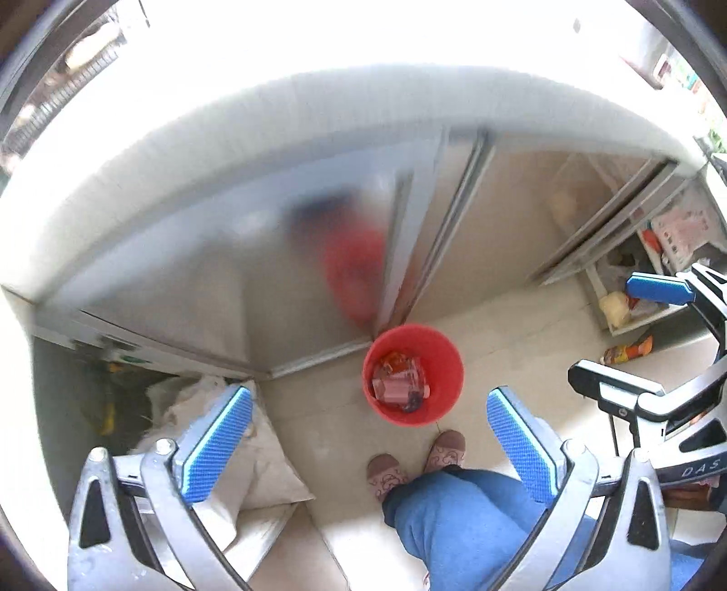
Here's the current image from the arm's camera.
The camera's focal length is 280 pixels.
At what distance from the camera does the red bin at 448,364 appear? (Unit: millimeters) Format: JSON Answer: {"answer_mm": 581}
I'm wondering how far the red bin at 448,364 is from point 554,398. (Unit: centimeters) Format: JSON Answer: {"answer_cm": 46.4}
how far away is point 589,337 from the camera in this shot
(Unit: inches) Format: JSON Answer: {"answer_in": 30.0}
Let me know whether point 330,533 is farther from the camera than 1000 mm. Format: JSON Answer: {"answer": false}
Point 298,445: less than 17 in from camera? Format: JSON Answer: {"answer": false}
